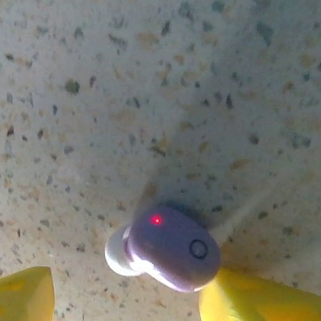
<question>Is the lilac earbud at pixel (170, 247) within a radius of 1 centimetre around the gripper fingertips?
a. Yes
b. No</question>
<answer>b.</answer>
